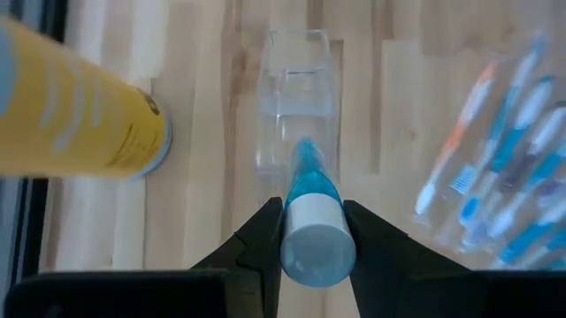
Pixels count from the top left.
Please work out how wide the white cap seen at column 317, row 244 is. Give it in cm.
2.0 centimetres
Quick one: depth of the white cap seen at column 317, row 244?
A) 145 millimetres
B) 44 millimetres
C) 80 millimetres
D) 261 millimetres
C) 80 millimetres
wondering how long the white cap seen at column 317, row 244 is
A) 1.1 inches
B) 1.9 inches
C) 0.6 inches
A) 1.1 inches
